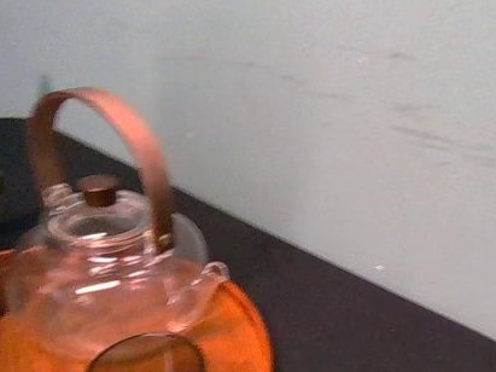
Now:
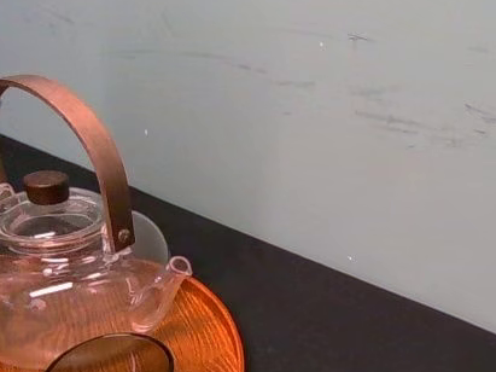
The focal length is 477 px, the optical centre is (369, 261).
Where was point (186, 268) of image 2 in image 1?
[221, 273]
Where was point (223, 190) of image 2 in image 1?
[262, 194]
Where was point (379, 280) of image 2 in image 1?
[407, 291]
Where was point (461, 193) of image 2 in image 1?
[493, 212]
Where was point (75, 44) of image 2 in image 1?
[131, 49]
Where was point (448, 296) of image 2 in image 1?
[474, 312]
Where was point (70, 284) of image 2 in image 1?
[114, 283]
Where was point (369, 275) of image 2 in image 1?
[398, 286]
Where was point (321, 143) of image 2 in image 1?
[357, 154]
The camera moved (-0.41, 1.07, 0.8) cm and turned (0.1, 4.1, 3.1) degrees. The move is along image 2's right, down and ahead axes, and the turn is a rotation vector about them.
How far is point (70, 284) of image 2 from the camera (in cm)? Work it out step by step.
In image 1: (114, 283)
Lens distortion: small
Without the rotation = (114, 283) rotated by (-0.1, -4.1, -3.1) degrees = (70, 300)
Shift in y = 300 - 284 = 16 px
Pixels from centre = 300 - 261 = 39 px
Depth = (focal length * move down - pixels from centre * move ahead) / shift = (477 * 1.07 - 39 * 0.8) / 16 = (510.39 - 31.2) / 16 = 479.19 / 16 = 29.9 cm
